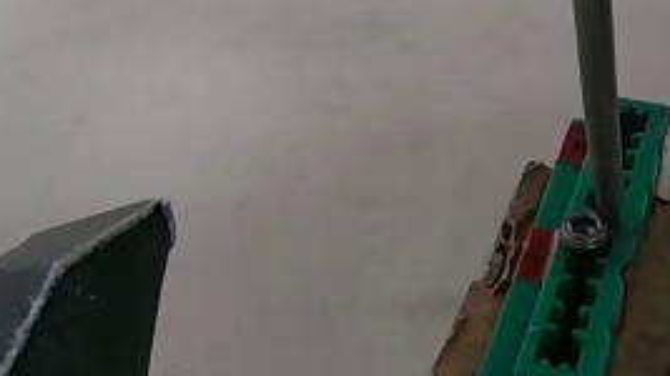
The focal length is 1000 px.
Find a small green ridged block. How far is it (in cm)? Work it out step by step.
Pixel: (550, 349)
Opposite edges: (515, 274), (622, 301)
Apparent size = sqrt((622 - 515)^2 + (301 - 274)^2) = 110 px
Actual size ≈ 1.2 cm
Distance = focal length * actual size / apparent size = 1000 * 1.2 / 110 = 10.9 cm
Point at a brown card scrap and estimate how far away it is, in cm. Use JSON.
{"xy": [668, 276], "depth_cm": 11.6}
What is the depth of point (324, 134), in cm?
14.4
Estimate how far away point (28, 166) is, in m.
0.144
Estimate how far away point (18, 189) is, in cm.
14.1
